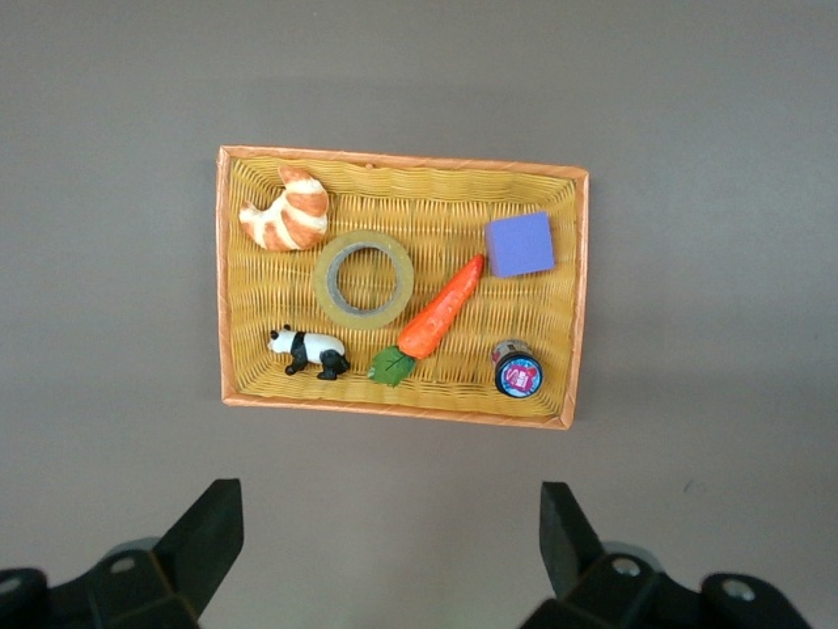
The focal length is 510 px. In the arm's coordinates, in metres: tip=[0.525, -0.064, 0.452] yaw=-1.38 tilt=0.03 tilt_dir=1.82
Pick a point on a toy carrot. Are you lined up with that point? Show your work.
Toy carrot: at (420, 337)
Going straight down, the gripper lands at: (424, 341)
Offset right in the image ≈ -0.004 m
Offset up in the image ≈ 0.005 m
Image right, in the arm's axes = (cos(yaw), sin(yaw)) = (cos(-1.38), sin(-1.38)) = (0.190, -0.982)
Image up, in the arm's axes = (-sin(yaw), cos(yaw)) = (0.982, 0.190)
Move = offset right × image right + offset up × image up = -0.004 × (0.190, -0.982) + 0.005 × (0.982, 0.190) = (0.004, 0.005) m
Target = tip + move = (0.525, -0.064) + (0.004, 0.005) = (0.529, -0.059) m
Length of the move = √(0.004² + 0.005²) = 0.006 m
Lined up (within 0.02 m)? 0.006 < 0.02, so yes
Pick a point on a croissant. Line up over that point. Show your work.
Croissant: at (295, 222)
Going straight down, the gripper lands at: (424, 341)
Offset right in the image ≈ -0.139 m
Offset up in the image ≈ 0.137 m
Image right, in the arm's axes = (cos(yaw), sin(yaw)) = (cos(-1.38), sin(-1.38)) = (0.190, -0.982)
Image up, in the arm's axes = (-sin(yaw), cos(yaw)) = (0.982, 0.190)
Move = offset right × image right + offset up × image up = -0.139 × (0.190, -0.982) + 0.137 × (0.982, 0.190) = (0.108, 0.163) m
Target = tip + move = (0.525, -0.064) + (0.108, 0.163) = (0.633, 0.099) m
Length of the move = √(0.108² + 0.163²) = 0.196 m
Already lined up (within 0.02 m)? 0.196 ≥ 0.02, so no
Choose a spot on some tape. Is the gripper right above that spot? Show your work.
Tape: at (345, 245)
Going straight down, the gripper lands at: (424, 341)
Offset right in the image ≈ -0.085 m
Offset up in the image ≈ 0.109 m
Image right, in the arm's axes = (cos(yaw), sin(yaw)) = (cos(-1.38), sin(-1.38)) = (0.190, -0.982)
Image up, in the arm's axes = (-sin(yaw), cos(yaw)) = (0.982, 0.190)
Move = offset right × image right + offset up × image up = -0.085 × (0.190, -0.982) + 0.109 × (0.982, 0.190) = (0.091, 0.104) m
Target = tip + move = (0.525, -0.064) + (0.091, 0.104) = (0.616, 0.040) m
Length of the move = √(0.091² + 0.104²) = 0.138 m
Lined up (within 0.02 m)? 0.138 ≥ 0.02, so no
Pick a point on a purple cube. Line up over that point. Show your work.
Purple cube: at (519, 241)
Going straight down, the gripper lands at: (424, 341)
Offset right in the image ≈ 0.103 m
Offset up in the image ≈ 0.108 m
Image right, in the arm's axes = (cos(yaw), sin(yaw)) = (cos(-1.38), sin(-1.38)) = (0.190, -0.982)
Image up, in the arm's axes = (-sin(yaw), cos(yaw)) = (0.982, 0.190)
Move = offset right × image right + offset up × image up = 0.103 × (0.190, -0.982) + 0.108 × (0.982, 0.190) = (0.126, -0.081) m
Target = tip + move = (0.525, -0.064) + (0.126, -0.081) = (0.651, -0.145) m
Length of the move = √(0.126² + (-0.081)²) = 0.150 m
Already lined up (within 0.02 m)? 0.150 ≥ 0.02, so no
